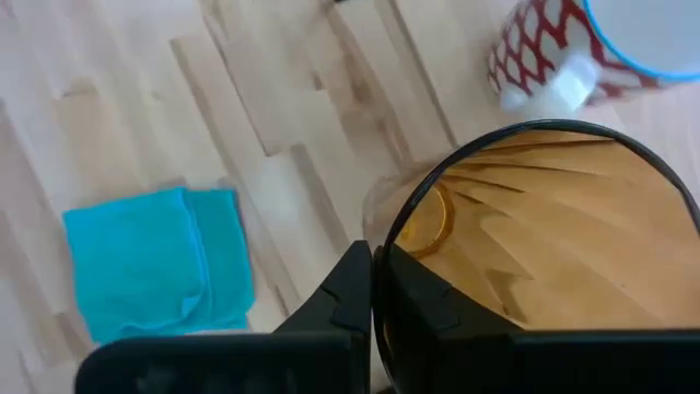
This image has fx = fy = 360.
Prompt: Report the point-to-point distance between pixel 456,18 and pixel 126,76.
A) 14.2 inches
B) 24.2 inches
Response: A

Prompt: What's the distance from my viewpoint to pixel 167,93?
A) 14.7 inches
B) 8.0 inches
Response: A

Prompt: distance from pixel 186,266 to pixel 132,27?
A) 10.1 inches
B) 18.8 inches
C) 64.9 inches
D) 34.9 inches
Response: A

Prompt: Compute the depth of pixel 456,18 in camera coordinates.
A) 15.6 inches
B) 8.8 inches
Response: A

Prompt: Any idea how far pixel 228,65 is from pixel 26,82?
A) 0.8 inches
B) 3.7 inches
C) 1.7 inches
D) 8.1 inches
Response: D

Prompt: Work out how far pixel 26,82 is from the camera's viewpoint.
A) 14.3 inches
B) 6.7 inches
C) 9.8 inches
Response: A

Prompt: From the viewpoint of this shot, is pixel 186,266 under 32 inches away?
A) Yes
B) No
Response: A

Prompt: Pixel 132,27 — depth?
A) 14.7 inches
B) 10.0 inches
Response: A

